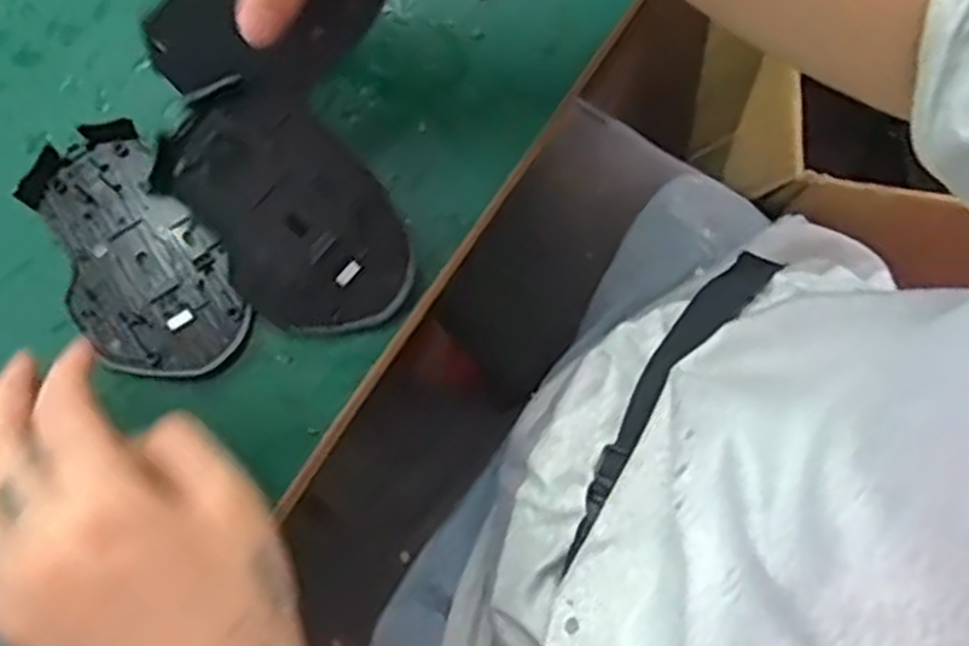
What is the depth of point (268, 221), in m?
0.362
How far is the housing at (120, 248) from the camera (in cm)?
37.8
